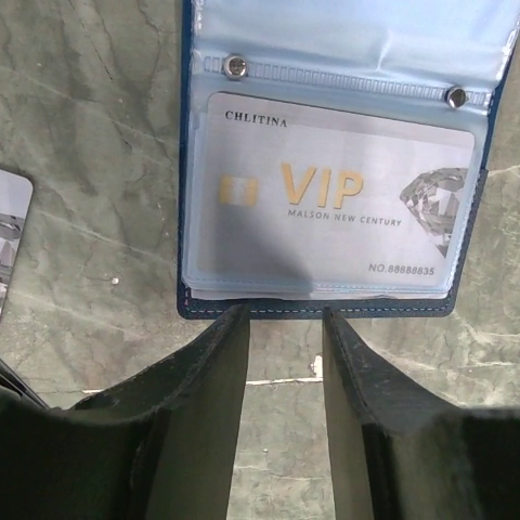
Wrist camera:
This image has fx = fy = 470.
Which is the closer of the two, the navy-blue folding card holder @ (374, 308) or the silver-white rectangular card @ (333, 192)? The silver-white rectangular card.
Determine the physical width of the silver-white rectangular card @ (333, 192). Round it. 2 in.
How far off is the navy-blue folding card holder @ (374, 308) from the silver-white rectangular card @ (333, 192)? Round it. 2 in.
